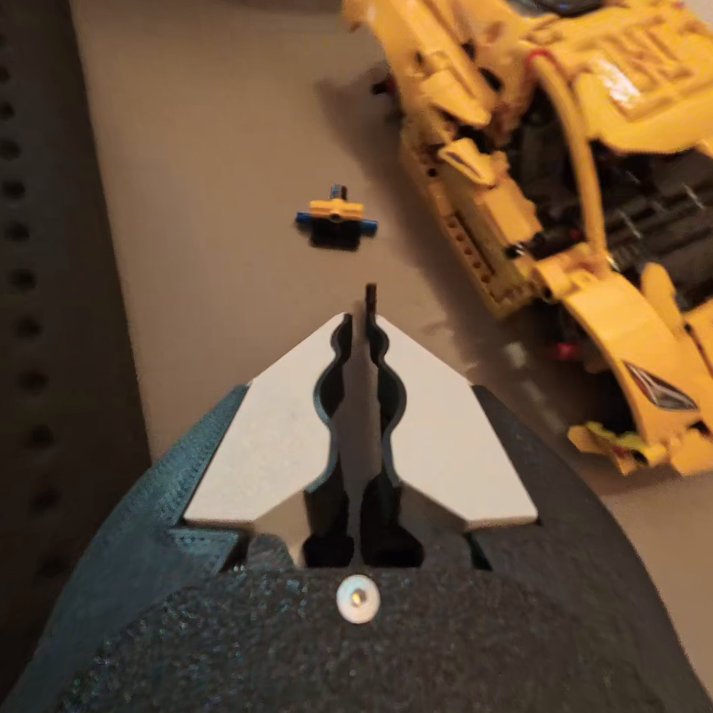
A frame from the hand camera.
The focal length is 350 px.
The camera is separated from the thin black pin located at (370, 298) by 16 centimetres.
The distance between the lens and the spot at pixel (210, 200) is 18 centimetres.
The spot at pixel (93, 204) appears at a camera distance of 17 centimetres.
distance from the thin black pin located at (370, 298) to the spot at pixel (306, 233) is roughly 5 centimetres
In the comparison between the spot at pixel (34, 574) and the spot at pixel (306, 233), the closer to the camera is the spot at pixel (34, 574).
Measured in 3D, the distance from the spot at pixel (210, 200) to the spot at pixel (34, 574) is 16 centimetres.
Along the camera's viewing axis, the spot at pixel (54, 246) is 15 centimetres out.
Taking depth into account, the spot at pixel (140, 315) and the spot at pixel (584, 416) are 21 centimetres apart.
